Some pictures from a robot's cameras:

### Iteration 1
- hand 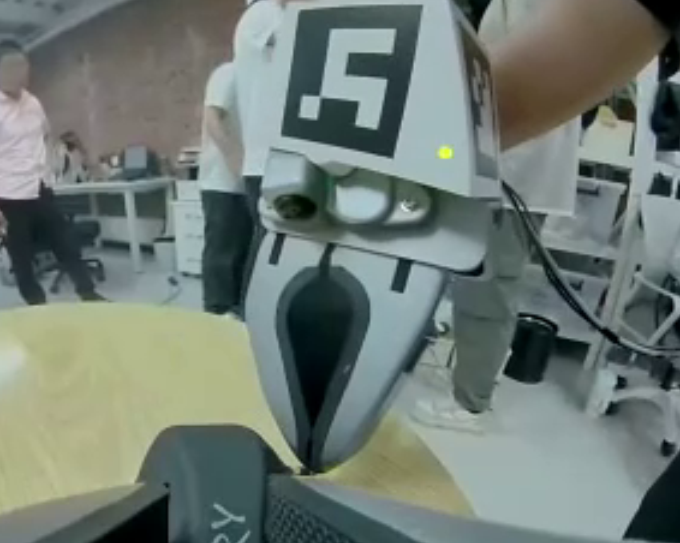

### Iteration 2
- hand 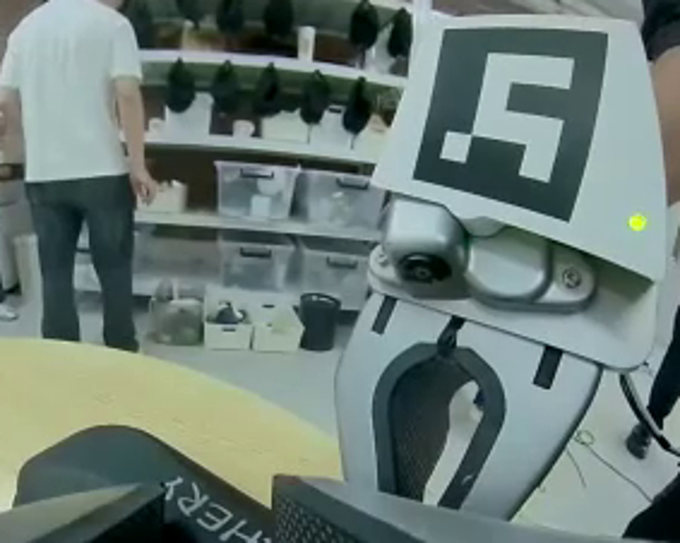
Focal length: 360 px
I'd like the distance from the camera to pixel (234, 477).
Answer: 18 cm.
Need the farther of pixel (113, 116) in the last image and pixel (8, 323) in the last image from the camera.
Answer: Pixel (8, 323) in the last image.
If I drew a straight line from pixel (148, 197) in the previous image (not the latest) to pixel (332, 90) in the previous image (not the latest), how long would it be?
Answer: 385 cm.
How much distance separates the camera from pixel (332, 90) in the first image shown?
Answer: 13 cm.
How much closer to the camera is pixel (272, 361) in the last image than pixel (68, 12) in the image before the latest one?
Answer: 117 cm.
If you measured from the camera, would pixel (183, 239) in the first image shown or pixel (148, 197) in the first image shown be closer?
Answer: Pixel (183, 239) in the first image shown.
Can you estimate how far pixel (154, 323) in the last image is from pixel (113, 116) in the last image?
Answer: 110 cm.
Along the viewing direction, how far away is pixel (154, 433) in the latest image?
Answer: 19 cm.
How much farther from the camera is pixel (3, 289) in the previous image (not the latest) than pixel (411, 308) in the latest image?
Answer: 211 cm.
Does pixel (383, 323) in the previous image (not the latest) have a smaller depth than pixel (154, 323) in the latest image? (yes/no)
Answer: Yes.
